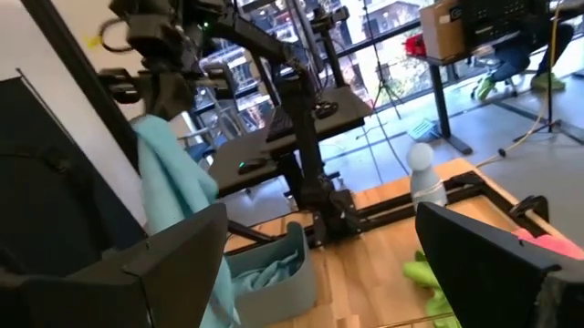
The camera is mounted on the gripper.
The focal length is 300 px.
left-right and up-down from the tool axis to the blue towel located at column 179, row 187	0.153 m to the left, 0.095 m down.
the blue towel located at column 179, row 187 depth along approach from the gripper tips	0.225 m.
